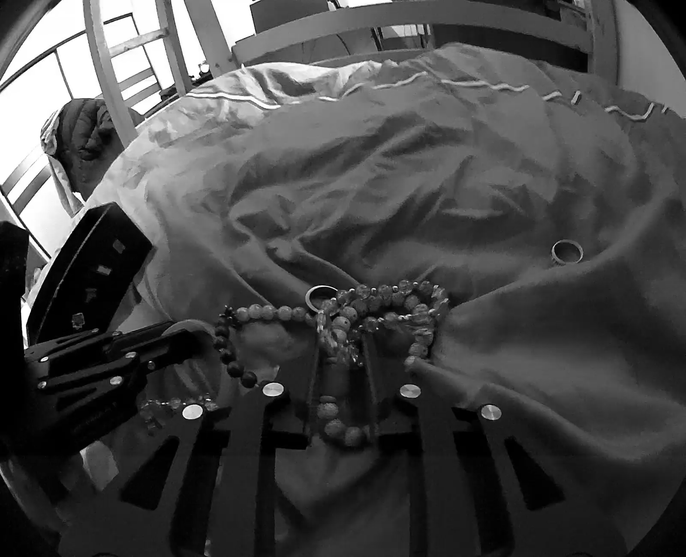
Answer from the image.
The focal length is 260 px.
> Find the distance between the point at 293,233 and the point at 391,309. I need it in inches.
Approximately 3.3 inches
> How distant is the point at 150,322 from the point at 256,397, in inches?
Approximately 5.8 inches
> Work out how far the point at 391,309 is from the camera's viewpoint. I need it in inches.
Approximately 5.1 inches
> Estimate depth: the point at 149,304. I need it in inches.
Approximately 6.7 inches
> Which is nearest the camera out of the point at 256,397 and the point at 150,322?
The point at 256,397
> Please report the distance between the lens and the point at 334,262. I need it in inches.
Approximately 6.0 inches
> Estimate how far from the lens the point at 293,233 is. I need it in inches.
Approximately 6.8 inches
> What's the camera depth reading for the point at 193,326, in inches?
Approximately 5.7 inches
